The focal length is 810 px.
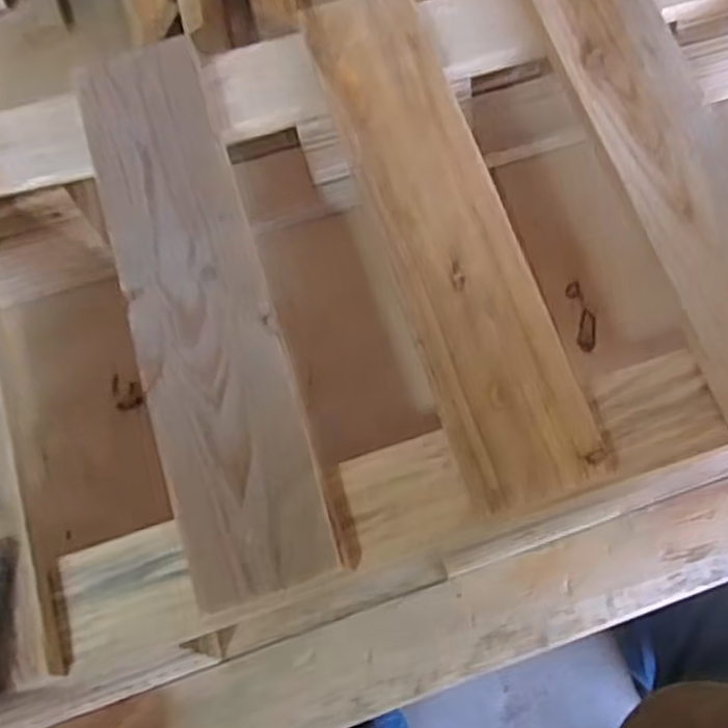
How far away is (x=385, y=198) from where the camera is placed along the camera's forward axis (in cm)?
48.7

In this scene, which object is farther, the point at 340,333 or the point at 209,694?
the point at 340,333

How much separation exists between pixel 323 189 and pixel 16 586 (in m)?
0.32

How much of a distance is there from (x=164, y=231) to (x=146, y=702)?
0.28 m

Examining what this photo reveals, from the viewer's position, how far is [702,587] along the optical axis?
486mm

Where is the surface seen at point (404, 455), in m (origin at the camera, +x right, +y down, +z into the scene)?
(0.025, 0.051, 0.440)

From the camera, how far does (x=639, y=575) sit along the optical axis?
0.49 metres

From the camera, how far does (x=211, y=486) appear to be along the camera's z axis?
0.43 m

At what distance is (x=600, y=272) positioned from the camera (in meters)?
0.60

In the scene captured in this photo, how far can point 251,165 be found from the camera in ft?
2.21

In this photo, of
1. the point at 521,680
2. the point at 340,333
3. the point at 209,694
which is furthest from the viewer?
the point at 521,680

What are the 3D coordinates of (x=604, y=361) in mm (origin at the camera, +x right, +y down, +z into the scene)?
(177, 0, 570)

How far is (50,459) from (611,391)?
384 mm

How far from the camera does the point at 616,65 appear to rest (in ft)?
1.65

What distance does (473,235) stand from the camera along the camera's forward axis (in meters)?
0.47

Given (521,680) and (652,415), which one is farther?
(521,680)

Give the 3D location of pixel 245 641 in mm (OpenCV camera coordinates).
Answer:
(-70, 176, 516)

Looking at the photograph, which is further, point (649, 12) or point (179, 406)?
point (649, 12)

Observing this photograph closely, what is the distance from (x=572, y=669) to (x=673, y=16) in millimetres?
811

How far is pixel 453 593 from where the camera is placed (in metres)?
0.50

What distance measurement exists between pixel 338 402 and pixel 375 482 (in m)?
0.16

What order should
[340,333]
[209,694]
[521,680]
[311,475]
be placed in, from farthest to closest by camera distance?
[521,680], [340,333], [209,694], [311,475]

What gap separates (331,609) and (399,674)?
0.06 metres
